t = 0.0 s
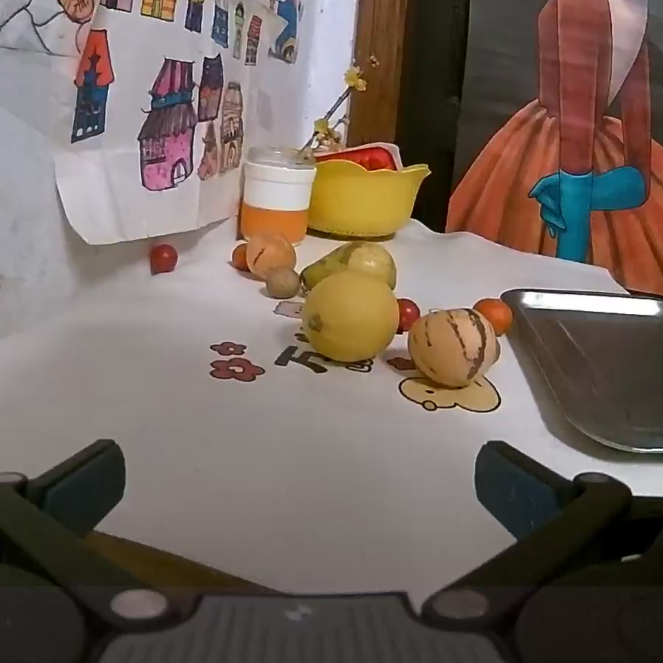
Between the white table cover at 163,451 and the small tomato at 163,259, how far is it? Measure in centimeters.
26.7 cm.
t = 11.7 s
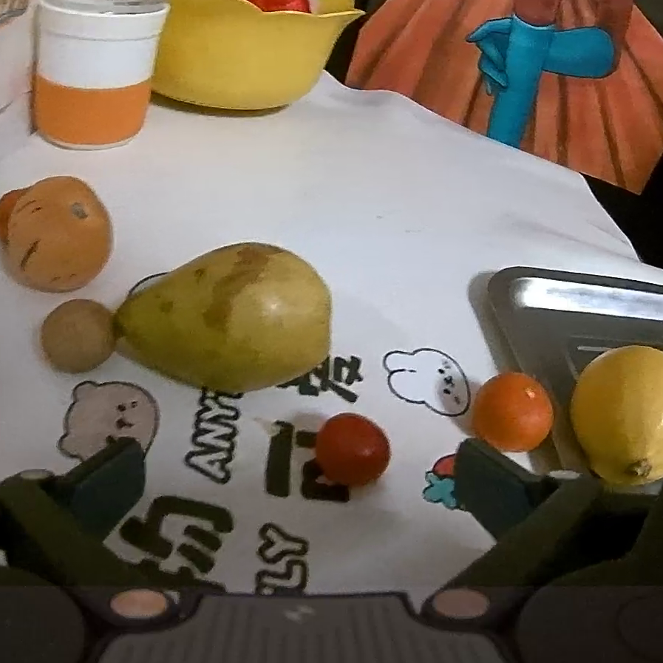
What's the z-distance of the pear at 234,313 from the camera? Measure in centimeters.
16.9 cm.
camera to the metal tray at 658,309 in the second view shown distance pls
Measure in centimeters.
30.8 cm.
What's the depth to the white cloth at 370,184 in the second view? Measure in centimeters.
37.2 cm.
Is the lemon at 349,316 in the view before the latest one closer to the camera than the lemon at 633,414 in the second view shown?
No.
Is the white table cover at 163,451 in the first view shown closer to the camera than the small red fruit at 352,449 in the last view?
No.
